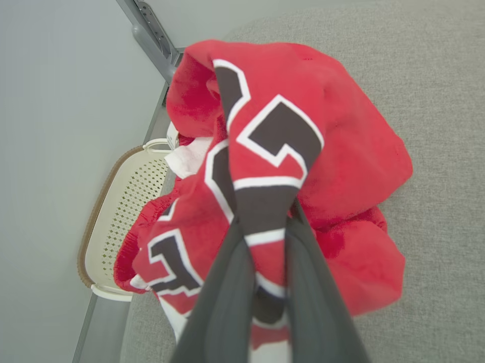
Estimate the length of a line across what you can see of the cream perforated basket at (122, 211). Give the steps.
Physical size: about 30.7 cm
Endpoints: (99, 296), (141, 146)
Size in the image = sqrt((141 - 99)^2 + (296 - 146)^2) = 156 px
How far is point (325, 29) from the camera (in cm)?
29.5
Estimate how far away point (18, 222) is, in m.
0.366
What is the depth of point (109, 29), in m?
0.523
